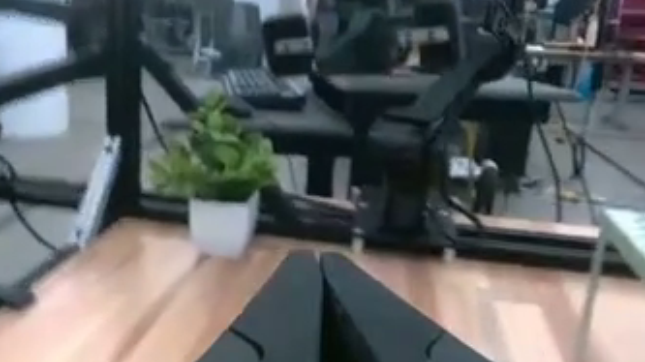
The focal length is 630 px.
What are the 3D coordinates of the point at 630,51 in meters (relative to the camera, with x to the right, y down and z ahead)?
(2.036, -0.868, 4.383)

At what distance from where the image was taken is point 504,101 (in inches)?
46.09

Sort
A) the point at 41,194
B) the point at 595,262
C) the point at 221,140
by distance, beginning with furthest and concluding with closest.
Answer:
the point at 41,194 → the point at 221,140 → the point at 595,262

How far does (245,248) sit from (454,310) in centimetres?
24.9

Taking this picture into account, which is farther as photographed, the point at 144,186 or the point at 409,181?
the point at 144,186

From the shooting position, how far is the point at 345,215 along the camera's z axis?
0.82 metres

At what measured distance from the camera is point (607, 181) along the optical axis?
3578 millimetres

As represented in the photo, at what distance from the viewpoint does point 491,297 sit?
676 mm

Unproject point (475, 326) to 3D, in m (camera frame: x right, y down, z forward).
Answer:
(0.140, 0.135, 0.606)

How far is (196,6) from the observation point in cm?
431.9

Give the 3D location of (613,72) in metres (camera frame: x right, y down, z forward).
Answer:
(1.938, -0.732, 4.418)

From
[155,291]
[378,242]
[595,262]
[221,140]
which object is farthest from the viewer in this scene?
[378,242]

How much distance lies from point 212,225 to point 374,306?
629 mm

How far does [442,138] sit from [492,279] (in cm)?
17.7

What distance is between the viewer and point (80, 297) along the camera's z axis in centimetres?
59.1

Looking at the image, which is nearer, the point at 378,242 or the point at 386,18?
the point at 386,18

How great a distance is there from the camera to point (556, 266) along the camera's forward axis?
0.77 metres

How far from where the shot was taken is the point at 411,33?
1.887 feet

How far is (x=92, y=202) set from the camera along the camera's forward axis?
733mm

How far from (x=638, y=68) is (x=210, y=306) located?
14.751 feet

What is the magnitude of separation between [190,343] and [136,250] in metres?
0.21

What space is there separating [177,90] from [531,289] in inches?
18.61

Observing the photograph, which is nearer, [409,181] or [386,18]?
[386,18]
